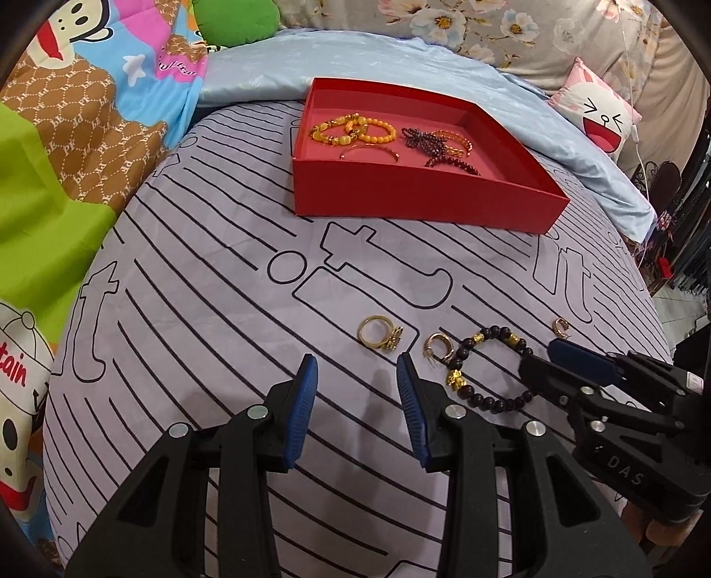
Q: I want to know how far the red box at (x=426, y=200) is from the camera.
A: about 0.188 metres
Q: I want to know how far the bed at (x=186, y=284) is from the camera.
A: about 0.153 metres
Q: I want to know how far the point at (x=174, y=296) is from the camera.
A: about 0.147 metres
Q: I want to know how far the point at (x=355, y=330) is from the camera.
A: about 0.153 metres
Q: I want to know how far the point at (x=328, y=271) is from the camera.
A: about 0.172 metres
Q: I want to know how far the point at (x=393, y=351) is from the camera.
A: about 0.150 metres
